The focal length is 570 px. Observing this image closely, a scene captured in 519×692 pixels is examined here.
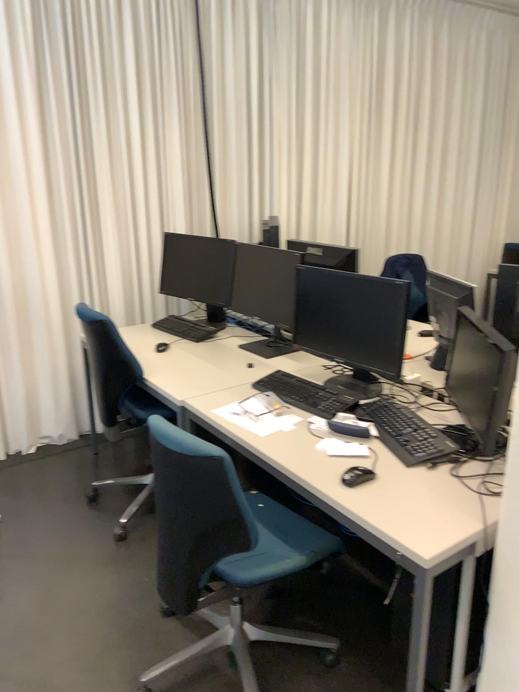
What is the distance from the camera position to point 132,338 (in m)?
3.07

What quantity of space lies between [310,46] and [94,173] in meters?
1.76

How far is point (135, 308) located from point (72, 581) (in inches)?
69.1

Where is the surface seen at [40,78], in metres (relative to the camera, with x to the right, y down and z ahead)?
(-1.14, -1.37, 3.02)

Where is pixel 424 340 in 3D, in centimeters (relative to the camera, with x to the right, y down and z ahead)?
(81, 1, 281)

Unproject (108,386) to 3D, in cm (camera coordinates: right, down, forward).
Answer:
(-66, 21, 252)

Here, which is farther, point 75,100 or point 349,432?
point 75,100

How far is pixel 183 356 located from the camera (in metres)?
2.77

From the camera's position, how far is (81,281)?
340 cm

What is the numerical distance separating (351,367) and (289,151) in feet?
6.89

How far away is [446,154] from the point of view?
4.89 m

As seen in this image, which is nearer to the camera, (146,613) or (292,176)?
(146,613)

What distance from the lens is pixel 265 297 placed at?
2.78 metres

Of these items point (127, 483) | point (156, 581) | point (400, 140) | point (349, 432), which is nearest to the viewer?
point (156, 581)

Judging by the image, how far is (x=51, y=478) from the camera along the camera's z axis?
10.2ft

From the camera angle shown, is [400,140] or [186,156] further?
[400,140]

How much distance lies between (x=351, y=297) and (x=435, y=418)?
545 millimetres

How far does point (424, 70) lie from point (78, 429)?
3.73 m

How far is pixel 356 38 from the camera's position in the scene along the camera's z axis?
13.4 ft

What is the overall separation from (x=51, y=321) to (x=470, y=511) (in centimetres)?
258

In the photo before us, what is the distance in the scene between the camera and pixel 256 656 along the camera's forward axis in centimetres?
198

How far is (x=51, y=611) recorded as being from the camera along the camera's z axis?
7.10 feet

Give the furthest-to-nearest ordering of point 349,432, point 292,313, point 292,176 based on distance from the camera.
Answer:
point 292,176 → point 292,313 → point 349,432
